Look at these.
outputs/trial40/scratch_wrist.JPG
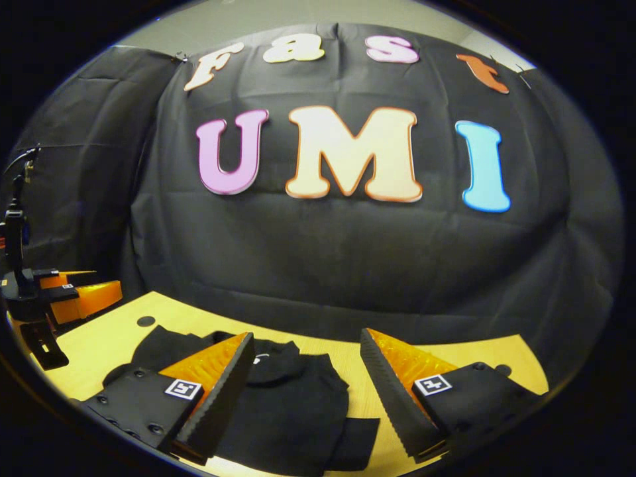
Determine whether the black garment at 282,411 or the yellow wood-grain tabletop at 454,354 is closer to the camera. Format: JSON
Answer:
{"answer": "black garment"}
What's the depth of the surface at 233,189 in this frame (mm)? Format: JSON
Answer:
{"answer_mm": 622}
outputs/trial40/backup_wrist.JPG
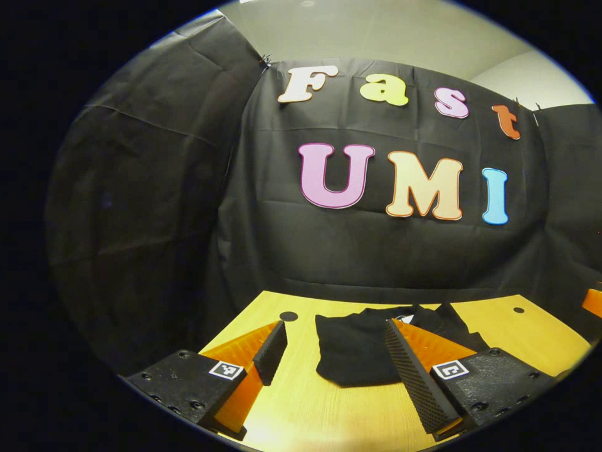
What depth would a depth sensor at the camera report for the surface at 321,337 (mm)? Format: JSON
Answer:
{"answer_mm": 386}
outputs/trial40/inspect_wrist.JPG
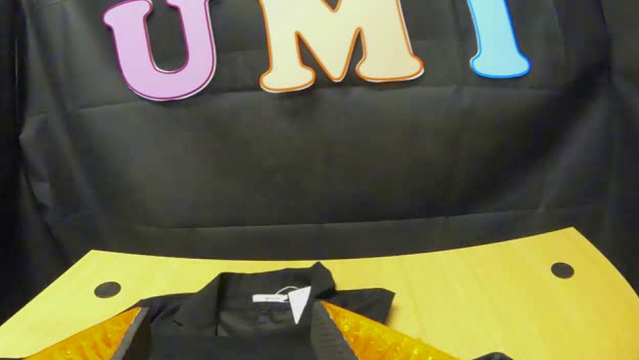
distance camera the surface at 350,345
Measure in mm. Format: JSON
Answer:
{"answer_mm": 111}
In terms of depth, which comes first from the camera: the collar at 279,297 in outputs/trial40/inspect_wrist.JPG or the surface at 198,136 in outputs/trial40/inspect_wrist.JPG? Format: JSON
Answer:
{"answer": "collar at 279,297 in outputs/trial40/inspect_wrist.JPG"}
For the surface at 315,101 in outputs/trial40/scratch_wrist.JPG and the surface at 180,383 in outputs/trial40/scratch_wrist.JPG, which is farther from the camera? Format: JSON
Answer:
{"answer": "surface at 315,101 in outputs/trial40/scratch_wrist.JPG"}
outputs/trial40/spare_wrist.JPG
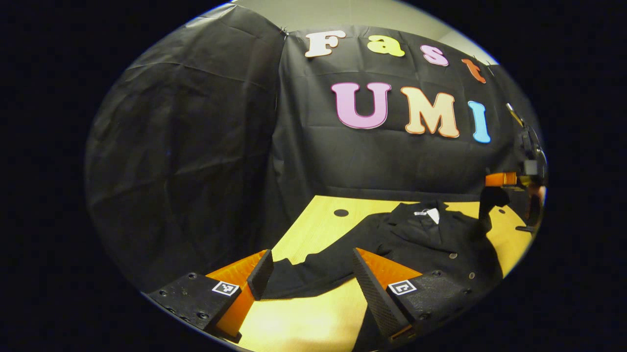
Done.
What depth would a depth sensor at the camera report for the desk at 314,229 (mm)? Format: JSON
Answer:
{"answer_mm": 417}
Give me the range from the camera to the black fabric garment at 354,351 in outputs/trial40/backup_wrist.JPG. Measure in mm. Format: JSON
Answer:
{"answer_mm": 325}
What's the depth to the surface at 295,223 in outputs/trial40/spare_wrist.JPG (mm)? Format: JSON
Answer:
{"answer_mm": 450}
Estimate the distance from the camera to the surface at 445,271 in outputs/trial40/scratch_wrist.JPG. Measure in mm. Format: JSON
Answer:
{"answer_mm": 535}
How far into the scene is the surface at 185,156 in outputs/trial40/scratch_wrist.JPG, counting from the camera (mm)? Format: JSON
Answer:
{"answer_mm": 645}
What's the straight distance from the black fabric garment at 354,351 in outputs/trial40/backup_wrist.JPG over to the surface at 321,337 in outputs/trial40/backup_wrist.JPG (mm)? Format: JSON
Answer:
{"answer_mm": 88}
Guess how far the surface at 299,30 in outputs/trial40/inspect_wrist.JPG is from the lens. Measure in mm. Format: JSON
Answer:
{"answer_mm": 668}
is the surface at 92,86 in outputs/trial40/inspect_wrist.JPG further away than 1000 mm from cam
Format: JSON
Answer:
{"answer": false}
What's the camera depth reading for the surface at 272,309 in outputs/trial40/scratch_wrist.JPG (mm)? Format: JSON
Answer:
{"answer_mm": 644}
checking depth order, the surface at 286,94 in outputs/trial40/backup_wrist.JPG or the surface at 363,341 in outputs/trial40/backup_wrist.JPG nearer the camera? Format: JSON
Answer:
{"answer": "surface at 363,341 in outputs/trial40/backup_wrist.JPG"}
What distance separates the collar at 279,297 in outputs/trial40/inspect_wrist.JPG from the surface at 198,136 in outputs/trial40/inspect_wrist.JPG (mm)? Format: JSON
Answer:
{"answer_mm": 458}
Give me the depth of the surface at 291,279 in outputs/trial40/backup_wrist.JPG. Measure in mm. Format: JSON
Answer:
{"answer_mm": 809}
